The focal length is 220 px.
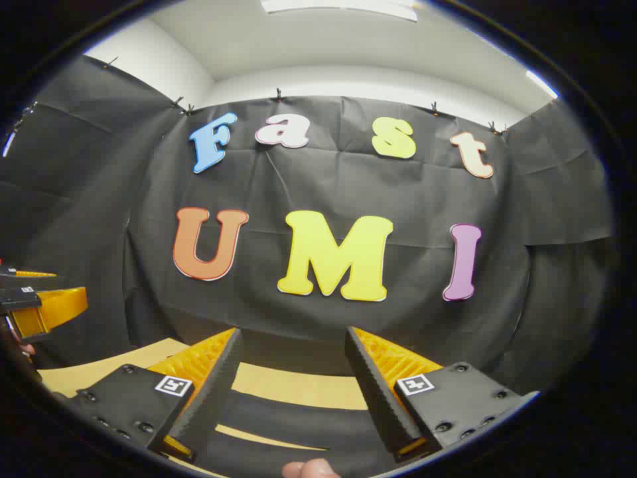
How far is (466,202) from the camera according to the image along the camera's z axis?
0.69 m

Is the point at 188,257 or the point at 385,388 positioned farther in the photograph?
the point at 188,257

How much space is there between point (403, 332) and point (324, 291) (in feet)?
1.04

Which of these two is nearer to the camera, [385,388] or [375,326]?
[385,388]

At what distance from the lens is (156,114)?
23.67 inches

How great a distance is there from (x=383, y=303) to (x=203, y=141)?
102.2 cm

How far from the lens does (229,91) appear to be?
863 millimetres

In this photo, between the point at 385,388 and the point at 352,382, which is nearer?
the point at 385,388

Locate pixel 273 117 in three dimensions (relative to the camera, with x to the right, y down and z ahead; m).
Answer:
(-0.181, -0.617, 0.790)

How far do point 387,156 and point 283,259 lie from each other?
592mm

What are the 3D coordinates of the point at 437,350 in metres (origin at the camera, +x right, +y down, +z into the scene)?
(0.468, 0.463, 0.605)

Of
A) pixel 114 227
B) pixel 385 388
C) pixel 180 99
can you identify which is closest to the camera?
pixel 385 388

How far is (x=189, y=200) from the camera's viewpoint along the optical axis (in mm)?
697

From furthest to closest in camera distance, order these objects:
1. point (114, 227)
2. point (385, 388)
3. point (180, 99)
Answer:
point (180, 99)
point (114, 227)
point (385, 388)

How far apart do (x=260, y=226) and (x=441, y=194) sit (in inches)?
26.93

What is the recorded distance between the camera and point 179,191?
70.4cm

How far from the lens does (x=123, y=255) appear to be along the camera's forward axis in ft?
1.66

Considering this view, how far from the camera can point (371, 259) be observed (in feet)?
2.12

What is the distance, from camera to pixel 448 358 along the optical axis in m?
0.60

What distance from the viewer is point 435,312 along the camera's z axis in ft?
2.00

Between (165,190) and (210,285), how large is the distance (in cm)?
47.9

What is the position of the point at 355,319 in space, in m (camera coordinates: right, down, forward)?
(0.120, 0.280, 0.608)

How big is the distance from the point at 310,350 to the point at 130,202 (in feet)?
2.90
